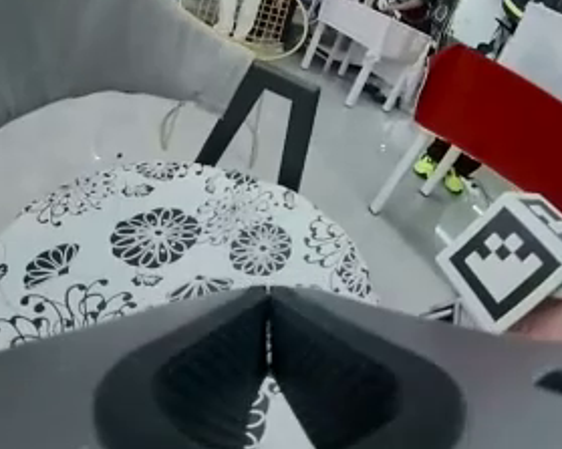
- I want to know how far pixel column 407, row 135 is from the camera. In centimeters, please.
- 225.0 cm
- Camera-to-pixel column 524, row 226 range in centimeters?
- 14.9 cm
- Range to pixel column 79, row 15 in centimeters?
- 26.0 cm
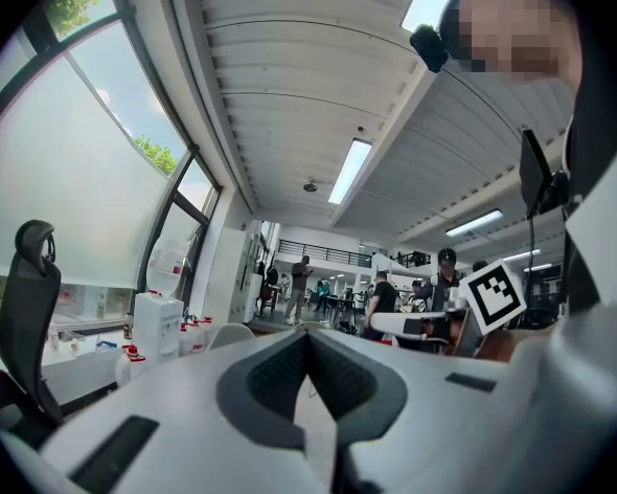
- I want to know how far pixel column 346, row 108 is from the camera. In centimeters, please.
- 126.6 cm
- Camera-to-pixel column 272, row 211 range in centimeters?
- 366.4 cm
- Range to pixel column 307, row 204 in centimeters?
- 323.6 cm
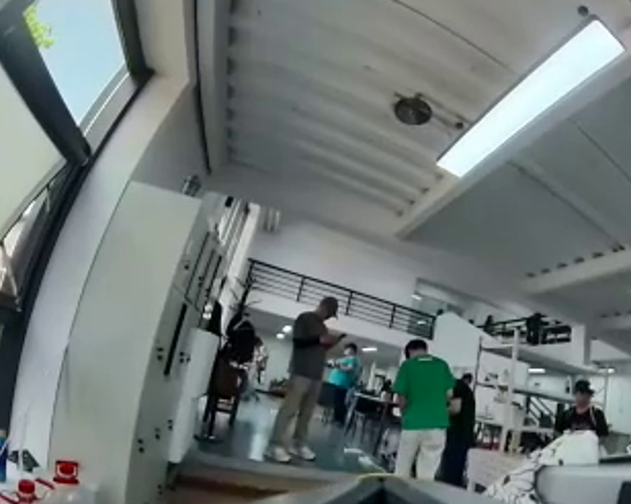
- I want to know how far pixel column 556, row 146 is from the camera. In centimeters, please.
- 169.0 cm
- Camera-to-pixel column 513, row 298 range in centimeters?
- 331.5 cm
- Range to pixel column 584, row 472 in centimeters?
- 9.6 cm
